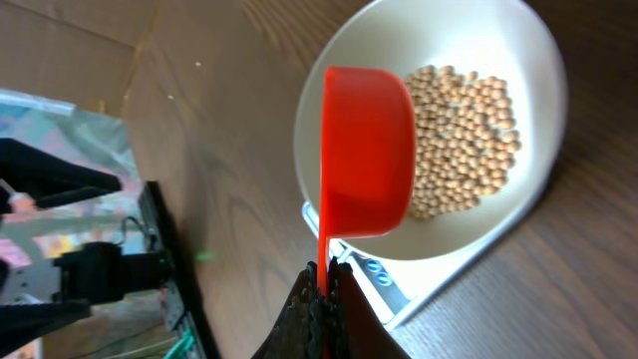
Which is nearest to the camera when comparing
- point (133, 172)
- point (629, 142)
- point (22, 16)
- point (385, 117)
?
point (385, 117)

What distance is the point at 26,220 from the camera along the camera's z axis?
39.04 inches

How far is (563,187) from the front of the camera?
0.215 metres

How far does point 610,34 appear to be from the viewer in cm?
20.6

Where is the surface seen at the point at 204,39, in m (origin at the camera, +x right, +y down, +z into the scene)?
(-0.201, -0.251, 0.583)

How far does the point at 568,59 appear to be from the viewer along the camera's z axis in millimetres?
219

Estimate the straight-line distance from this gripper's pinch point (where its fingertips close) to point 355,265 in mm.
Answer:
214

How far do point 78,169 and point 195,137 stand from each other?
0.339 meters

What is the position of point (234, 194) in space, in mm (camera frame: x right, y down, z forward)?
(-119, 25, 475)

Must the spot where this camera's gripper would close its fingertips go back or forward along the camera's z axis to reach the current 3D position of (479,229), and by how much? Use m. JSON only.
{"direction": "forward", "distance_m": 0.079}

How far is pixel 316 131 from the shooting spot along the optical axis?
0.823 ft

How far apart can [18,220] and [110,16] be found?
712 mm

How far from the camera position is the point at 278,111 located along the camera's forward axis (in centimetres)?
42.3

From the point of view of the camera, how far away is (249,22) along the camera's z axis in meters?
0.488

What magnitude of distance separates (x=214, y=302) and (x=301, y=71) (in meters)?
0.358

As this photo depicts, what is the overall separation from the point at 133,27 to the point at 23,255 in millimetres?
841

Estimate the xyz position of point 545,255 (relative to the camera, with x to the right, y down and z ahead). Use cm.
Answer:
(15.6, 5.3, 21.8)

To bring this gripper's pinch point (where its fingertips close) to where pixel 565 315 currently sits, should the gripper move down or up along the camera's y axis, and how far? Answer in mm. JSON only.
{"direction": "down", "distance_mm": 55}

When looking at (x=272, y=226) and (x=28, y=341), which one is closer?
(x=28, y=341)

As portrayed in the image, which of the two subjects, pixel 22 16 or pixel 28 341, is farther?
pixel 22 16

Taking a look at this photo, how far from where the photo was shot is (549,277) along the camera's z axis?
21.5 centimetres

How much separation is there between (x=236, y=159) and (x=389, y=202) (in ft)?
1.347

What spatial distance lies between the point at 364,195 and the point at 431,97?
0.175m

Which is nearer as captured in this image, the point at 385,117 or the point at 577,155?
the point at 385,117

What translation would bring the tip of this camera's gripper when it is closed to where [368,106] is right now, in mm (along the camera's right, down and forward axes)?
(16, -56, 0)

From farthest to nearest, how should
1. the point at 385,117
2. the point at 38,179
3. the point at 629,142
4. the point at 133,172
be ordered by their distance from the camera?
the point at 133,172, the point at 38,179, the point at 629,142, the point at 385,117

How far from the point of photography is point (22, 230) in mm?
1007
